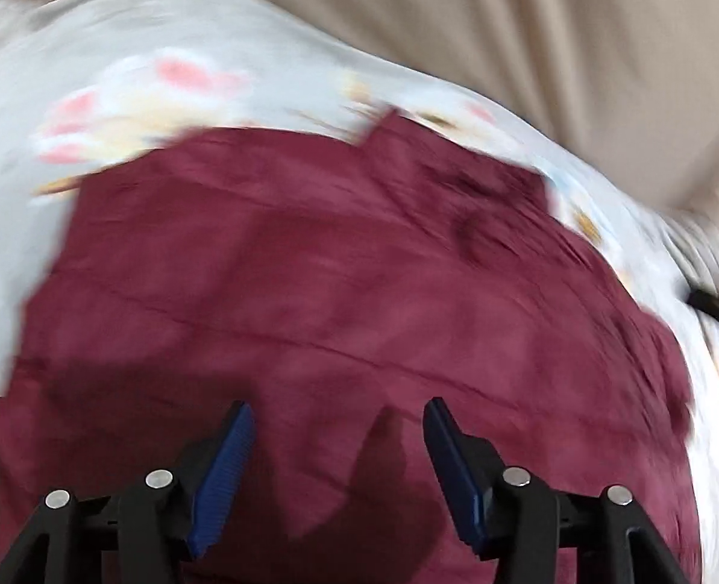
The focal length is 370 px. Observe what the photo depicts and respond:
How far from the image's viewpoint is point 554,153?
1.513ft

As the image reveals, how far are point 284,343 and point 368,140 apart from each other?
185 millimetres

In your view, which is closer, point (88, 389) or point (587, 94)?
point (88, 389)

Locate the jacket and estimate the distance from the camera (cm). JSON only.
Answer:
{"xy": [337, 309], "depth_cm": 16.9}

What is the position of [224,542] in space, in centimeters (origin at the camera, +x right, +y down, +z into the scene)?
(-4.4, 8.4, 9.9)

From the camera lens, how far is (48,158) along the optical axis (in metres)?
0.194

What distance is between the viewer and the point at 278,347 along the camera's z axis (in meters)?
0.150

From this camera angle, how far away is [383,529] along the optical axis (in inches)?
4.57

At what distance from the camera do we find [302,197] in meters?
0.225

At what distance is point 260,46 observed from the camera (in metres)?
0.338

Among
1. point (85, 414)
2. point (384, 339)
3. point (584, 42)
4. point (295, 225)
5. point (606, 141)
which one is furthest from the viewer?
point (606, 141)

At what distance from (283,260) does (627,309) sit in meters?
0.318

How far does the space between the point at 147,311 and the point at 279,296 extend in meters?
0.060

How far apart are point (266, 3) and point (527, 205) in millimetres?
375

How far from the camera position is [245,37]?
32.7 cm

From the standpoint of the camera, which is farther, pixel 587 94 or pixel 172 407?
pixel 587 94

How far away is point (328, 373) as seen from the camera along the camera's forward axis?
0.485 ft

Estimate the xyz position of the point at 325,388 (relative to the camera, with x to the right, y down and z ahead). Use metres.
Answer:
(-0.013, 0.038, 0.144)
